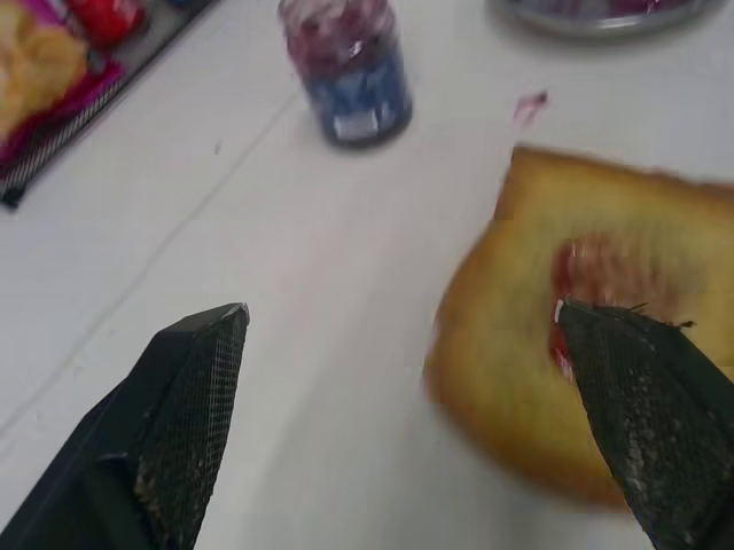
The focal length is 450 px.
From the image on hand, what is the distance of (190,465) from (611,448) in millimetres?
73

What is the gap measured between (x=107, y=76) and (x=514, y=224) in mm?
373

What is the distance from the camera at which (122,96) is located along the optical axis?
379 mm

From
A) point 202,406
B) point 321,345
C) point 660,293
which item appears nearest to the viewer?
point 202,406

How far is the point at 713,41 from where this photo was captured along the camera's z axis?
242 mm

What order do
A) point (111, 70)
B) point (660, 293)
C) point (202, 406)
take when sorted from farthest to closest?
1. point (111, 70)
2. point (660, 293)
3. point (202, 406)

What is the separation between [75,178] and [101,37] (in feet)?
0.56

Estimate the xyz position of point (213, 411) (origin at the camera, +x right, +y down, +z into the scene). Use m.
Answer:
(-0.027, 0.024, 0.081)

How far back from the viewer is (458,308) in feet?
0.58

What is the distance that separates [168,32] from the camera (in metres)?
0.41

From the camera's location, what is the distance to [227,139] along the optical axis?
0.31m

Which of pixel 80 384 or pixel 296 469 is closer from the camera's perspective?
pixel 296 469

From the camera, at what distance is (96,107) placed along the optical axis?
37.6 cm

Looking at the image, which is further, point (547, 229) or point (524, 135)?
point (524, 135)

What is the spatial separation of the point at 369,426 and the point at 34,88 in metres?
0.35

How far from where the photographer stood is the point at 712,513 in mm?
60

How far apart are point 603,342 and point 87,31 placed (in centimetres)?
50.7

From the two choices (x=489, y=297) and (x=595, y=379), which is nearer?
(x=595, y=379)

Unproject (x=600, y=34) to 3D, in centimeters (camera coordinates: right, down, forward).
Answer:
(13.2, -13.7, 25.2)

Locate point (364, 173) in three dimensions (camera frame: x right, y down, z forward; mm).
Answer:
(-1, -59, 259)

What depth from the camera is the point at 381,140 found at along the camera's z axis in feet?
0.86

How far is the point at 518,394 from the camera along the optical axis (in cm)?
15.2

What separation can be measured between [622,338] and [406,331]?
12.8 centimetres
